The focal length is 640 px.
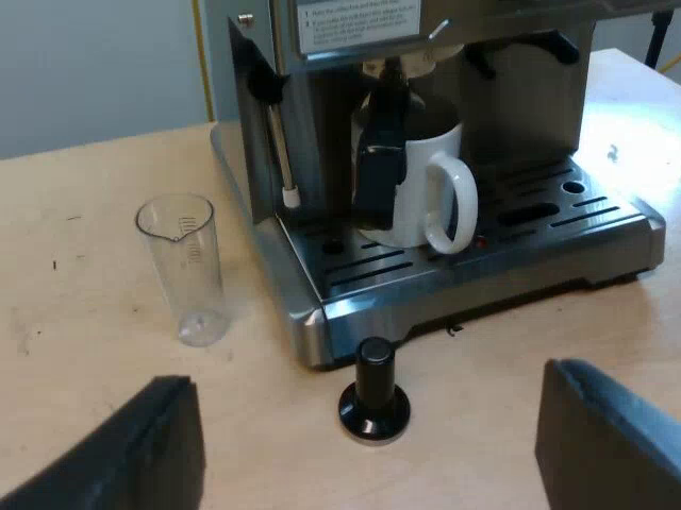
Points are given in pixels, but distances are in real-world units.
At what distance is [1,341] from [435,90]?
1.281ft

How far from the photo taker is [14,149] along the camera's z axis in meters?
1.13

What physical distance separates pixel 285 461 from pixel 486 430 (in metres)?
0.14

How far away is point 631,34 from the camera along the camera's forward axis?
155.0 centimetres

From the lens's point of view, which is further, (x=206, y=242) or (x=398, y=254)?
(x=398, y=254)

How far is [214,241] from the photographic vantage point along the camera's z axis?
0.45 m

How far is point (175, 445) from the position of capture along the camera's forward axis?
0.338ft

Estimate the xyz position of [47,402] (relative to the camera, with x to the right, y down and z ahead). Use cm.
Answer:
(-21.3, 9.2, 45.9)

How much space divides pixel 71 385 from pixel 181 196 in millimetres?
159

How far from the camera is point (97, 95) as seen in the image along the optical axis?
112.3cm

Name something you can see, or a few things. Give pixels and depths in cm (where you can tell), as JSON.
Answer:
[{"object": "wooden table", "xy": [84, 202], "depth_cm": 64.2}, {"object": "black knob", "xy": [375, 393], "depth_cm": 41.3}, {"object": "clear measuring glass", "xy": [183, 271]}, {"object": "mug", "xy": [426, 181], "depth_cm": 45.6}]

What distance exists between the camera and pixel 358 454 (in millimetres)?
425

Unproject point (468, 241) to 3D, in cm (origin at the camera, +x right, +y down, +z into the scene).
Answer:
(8.4, -2.1, 45.3)

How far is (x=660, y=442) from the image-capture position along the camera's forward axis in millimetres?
85

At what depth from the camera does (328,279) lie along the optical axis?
470 mm

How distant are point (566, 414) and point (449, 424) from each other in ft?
1.14

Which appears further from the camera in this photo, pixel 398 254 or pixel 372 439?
pixel 398 254
